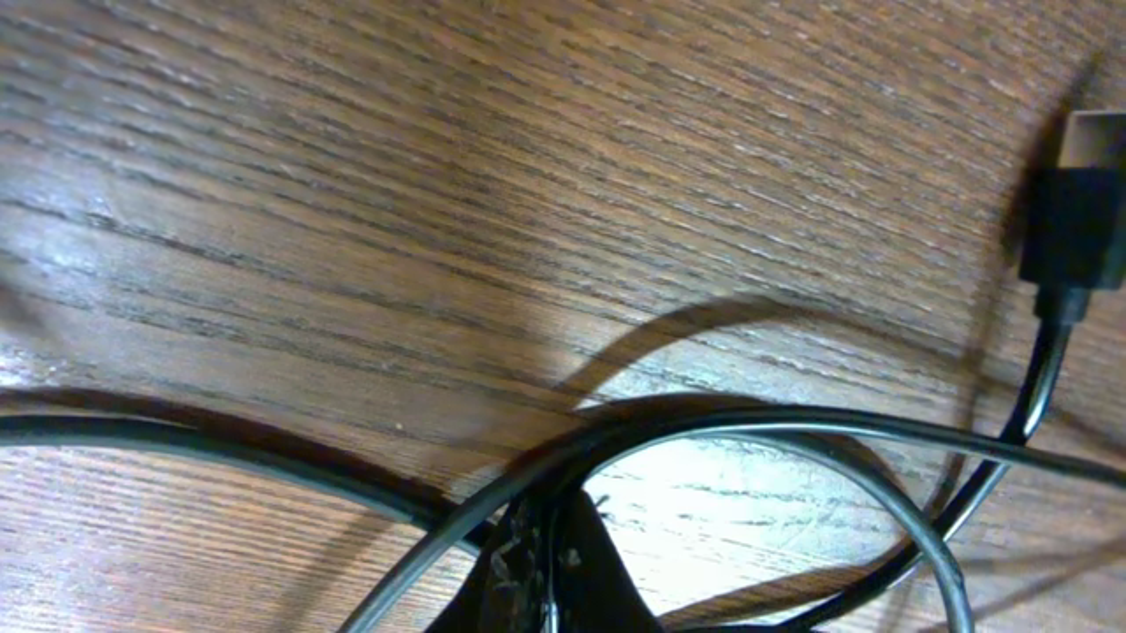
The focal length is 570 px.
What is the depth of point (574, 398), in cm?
8.8
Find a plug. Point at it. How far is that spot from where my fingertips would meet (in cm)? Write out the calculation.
Where the fingertips would meet: at (558, 520), depth ≈ 9.5 cm
Plug: at (1074, 257), depth ≈ 7.8 cm
Forward = object depth - fingertip depth = 7.8 - 9.5 = -1.7 cm
Right of the fingertips ≈ 7.1 cm
Down from the fingertips ≈ -4.2 cm
Total distance = √(forward² + right² + down²) = √((-1.7)² + 7.1² + (-4.2)²) = 8.4 cm
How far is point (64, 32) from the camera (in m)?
0.060
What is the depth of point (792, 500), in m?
0.103
